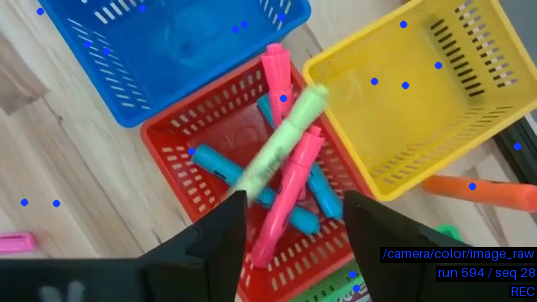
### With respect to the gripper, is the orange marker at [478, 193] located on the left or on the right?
right

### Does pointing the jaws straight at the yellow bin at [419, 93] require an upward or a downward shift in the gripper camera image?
up

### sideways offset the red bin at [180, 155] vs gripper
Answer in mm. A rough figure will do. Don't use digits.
seventy-nine millimetres left

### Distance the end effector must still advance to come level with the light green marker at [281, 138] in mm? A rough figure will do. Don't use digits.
seventy-six millimetres

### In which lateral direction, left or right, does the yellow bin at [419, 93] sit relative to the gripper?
right

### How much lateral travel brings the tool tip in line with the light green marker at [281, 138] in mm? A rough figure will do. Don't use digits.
three millimetres left

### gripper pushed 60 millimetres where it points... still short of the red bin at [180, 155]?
yep

